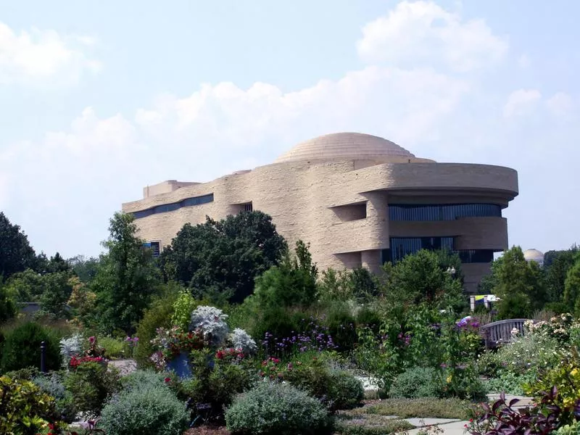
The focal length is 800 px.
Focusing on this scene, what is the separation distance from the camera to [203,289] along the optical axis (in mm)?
59281

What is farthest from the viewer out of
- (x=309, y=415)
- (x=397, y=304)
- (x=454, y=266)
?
(x=454, y=266)

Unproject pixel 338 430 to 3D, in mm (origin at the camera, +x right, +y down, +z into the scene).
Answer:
(552, 2399, 8992)

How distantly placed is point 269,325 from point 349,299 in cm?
1453

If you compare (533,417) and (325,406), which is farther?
(325,406)

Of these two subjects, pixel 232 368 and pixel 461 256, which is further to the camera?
pixel 461 256

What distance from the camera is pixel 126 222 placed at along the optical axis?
94.2 feet

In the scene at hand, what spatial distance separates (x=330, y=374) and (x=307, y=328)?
7.38 m

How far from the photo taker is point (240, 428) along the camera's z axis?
28.2ft

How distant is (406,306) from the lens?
20625 mm

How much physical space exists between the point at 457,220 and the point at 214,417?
58.0 meters

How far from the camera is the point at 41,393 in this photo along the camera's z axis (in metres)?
7.05

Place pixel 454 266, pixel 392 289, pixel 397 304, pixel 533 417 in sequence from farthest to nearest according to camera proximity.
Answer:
pixel 454 266, pixel 392 289, pixel 397 304, pixel 533 417

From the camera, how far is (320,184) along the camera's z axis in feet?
211

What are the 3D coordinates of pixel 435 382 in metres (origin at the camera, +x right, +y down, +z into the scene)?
(2.11, 2.39, 11.55)

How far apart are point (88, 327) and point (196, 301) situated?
14.9 meters

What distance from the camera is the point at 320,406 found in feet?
29.2

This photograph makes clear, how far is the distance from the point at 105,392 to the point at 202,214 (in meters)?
66.3

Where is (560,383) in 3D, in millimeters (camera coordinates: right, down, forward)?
(2191, 1344, 6473)

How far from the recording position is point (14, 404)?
641 centimetres

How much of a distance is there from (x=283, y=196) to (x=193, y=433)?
193ft

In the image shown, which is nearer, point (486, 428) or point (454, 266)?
point (486, 428)

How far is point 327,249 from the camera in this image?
64.0 metres
